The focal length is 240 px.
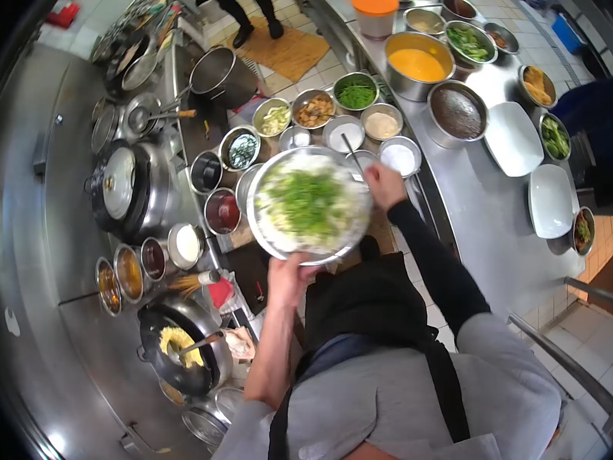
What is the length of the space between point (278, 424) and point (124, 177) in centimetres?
105.0

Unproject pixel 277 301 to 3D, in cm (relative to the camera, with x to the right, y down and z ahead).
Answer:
(-5.9, 14.1, 44.9)

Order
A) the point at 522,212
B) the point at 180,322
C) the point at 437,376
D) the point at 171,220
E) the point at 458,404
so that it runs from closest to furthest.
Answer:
the point at 458,404
the point at 437,376
the point at 522,212
the point at 180,322
the point at 171,220

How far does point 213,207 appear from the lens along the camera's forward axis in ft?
2.639

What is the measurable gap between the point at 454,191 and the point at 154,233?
122.7cm

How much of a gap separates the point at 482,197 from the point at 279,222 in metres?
0.556

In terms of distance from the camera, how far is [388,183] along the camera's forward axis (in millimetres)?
488

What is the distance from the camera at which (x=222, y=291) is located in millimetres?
840

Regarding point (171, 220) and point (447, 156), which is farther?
point (171, 220)

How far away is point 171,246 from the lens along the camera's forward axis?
2.686 ft

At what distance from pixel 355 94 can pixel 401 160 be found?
26.8 centimetres

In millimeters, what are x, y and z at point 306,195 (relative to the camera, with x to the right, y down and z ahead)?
(0, -59, 403)

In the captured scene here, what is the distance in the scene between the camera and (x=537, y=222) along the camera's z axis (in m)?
0.428

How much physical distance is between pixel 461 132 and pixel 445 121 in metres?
0.051

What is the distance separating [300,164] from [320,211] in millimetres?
97

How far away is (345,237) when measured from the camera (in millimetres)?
472

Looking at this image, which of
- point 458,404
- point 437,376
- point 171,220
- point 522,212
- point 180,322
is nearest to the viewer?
point 458,404

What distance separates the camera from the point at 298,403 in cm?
25.0

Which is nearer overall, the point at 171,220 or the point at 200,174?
the point at 200,174

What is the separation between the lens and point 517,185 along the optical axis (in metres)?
0.487

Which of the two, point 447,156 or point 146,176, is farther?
point 146,176

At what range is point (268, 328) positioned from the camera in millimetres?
439

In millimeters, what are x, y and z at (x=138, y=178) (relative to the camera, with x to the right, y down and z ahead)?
(-754, -225, 838)
